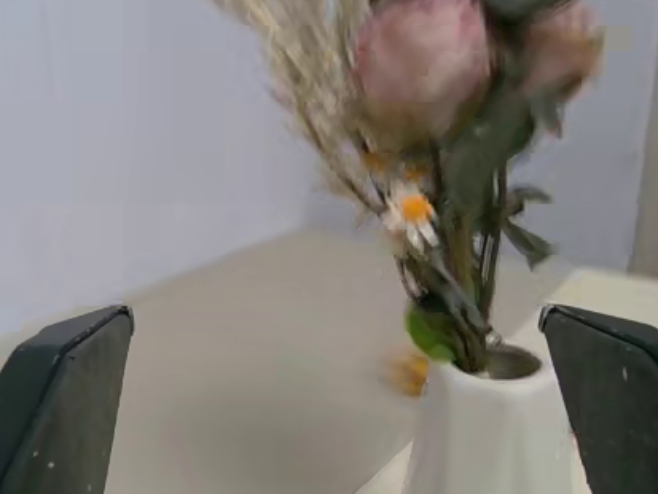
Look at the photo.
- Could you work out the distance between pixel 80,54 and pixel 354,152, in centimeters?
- I'd say 51.8 cm.
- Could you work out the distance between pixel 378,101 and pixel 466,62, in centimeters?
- I'd say 2.5 cm.
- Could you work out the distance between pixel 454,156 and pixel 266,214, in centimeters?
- I'd say 72.0 cm.
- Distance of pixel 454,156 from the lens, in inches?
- Maybe 7.0 in.
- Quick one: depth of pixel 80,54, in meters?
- Depth: 0.615 m.
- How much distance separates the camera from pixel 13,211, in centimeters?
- Depth: 56.8 cm.
